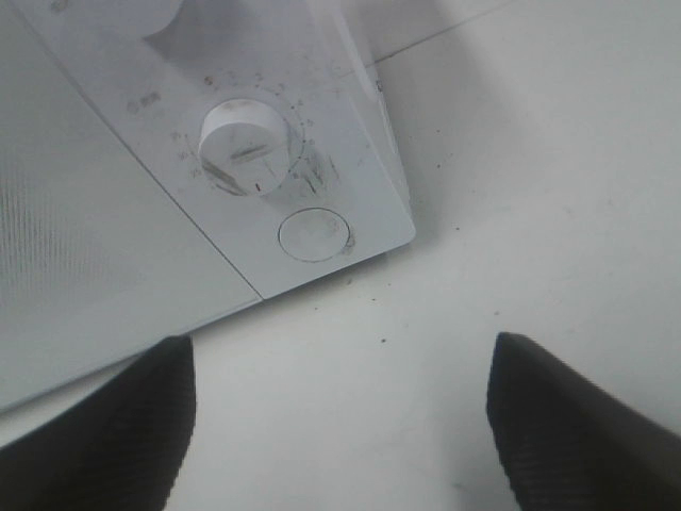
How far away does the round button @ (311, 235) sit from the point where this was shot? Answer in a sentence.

It's roughly 26.6 cm from the lens.

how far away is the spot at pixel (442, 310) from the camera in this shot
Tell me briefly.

Approximately 25.9 cm.

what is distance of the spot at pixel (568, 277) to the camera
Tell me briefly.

Depth: 24.0 cm.

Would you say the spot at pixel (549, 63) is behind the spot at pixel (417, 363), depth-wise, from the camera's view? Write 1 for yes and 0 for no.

1

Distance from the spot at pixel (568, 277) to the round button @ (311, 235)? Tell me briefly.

Best guess: 12.2 cm.

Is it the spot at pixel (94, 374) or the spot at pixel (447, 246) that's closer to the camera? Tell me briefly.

the spot at pixel (447, 246)

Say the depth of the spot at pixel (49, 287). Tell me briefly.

Around 27.8 cm.

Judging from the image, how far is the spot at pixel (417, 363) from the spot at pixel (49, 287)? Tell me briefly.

Looks like 19.2 cm.

